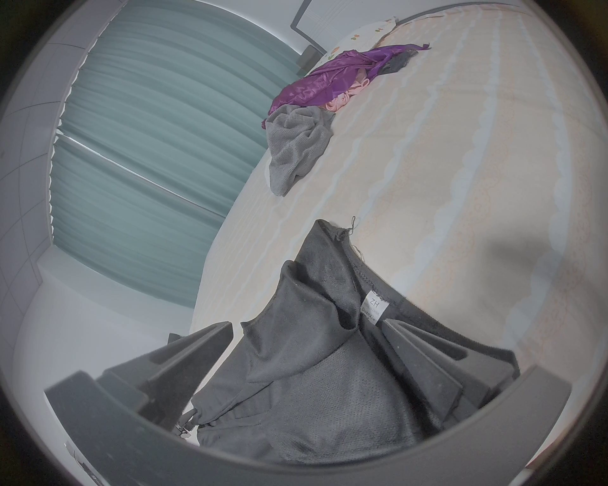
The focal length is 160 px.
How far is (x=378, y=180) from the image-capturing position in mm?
160

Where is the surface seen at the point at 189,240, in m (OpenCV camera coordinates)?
(-1.244, -0.030, 1.567)

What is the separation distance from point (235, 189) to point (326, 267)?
1.561 m

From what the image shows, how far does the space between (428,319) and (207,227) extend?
1841 mm

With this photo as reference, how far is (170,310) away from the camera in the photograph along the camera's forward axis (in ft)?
6.048

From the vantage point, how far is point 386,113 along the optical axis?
0.187 metres

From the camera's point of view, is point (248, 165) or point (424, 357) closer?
point (424, 357)

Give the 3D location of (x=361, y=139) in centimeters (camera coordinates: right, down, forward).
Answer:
(8.5, -15.2, 20.9)

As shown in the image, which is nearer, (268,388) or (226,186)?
(268,388)

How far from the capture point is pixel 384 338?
3.65 inches

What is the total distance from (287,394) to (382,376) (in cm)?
9.8

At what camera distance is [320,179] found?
0.255 meters

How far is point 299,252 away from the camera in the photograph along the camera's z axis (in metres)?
0.193

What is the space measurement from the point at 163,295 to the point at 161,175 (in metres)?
1.660

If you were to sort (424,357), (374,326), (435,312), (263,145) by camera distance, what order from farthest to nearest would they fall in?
(263,145), (374,326), (435,312), (424,357)

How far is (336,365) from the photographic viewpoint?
0.343 feet

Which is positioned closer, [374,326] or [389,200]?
[374,326]

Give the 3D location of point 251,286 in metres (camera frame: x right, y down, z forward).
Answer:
(-0.100, 0.083, 0.306)

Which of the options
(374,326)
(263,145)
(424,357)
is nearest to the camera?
(424,357)

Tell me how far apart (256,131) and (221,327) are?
1.591 meters

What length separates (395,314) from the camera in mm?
100

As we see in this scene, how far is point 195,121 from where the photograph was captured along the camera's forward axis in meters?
1.016

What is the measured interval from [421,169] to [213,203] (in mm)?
1692
